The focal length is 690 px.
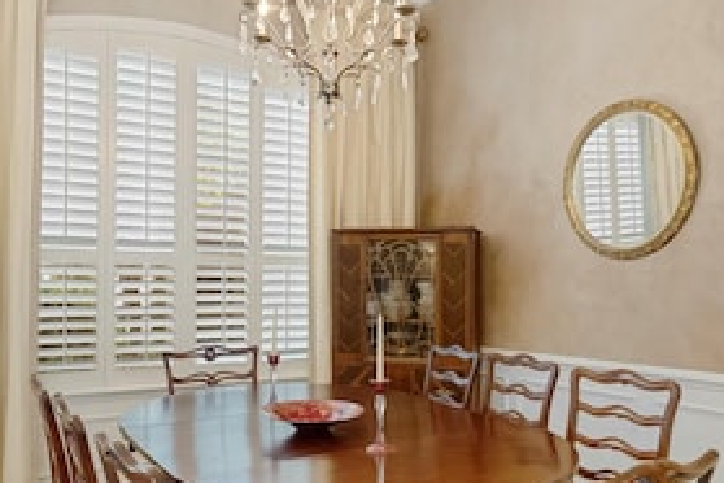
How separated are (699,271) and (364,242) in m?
2.00

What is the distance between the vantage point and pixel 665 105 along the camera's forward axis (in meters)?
3.38

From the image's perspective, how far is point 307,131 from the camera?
4598 mm

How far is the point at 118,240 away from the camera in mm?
3974

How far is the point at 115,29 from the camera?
4.02 meters

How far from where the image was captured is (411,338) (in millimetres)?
4335

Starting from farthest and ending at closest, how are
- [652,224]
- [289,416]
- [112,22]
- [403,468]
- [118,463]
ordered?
[112,22] > [652,224] > [289,416] > [403,468] > [118,463]

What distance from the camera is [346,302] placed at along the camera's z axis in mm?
4410

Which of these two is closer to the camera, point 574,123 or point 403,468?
point 403,468

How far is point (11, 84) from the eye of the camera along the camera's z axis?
3.61 meters

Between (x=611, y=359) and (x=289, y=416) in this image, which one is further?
(x=611, y=359)

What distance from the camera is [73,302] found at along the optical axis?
3.84 m

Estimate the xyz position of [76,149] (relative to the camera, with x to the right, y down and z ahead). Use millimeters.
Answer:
(-1570, -493, 3897)

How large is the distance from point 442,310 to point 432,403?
57.5 inches

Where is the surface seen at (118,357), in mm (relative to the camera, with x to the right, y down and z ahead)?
(-1388, 673, 3946)

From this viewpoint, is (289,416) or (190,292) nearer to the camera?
(289,416)

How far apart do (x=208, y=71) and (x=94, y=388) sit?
1.98 meters

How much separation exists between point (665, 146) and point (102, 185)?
300 centimetres

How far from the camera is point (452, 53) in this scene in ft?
15.8

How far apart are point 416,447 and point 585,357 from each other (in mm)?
1923

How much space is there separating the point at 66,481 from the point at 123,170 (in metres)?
2.31

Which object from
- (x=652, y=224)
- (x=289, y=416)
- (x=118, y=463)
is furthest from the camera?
(x=652, y=224)

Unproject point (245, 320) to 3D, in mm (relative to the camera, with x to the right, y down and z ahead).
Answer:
(-729, 512, 4334)
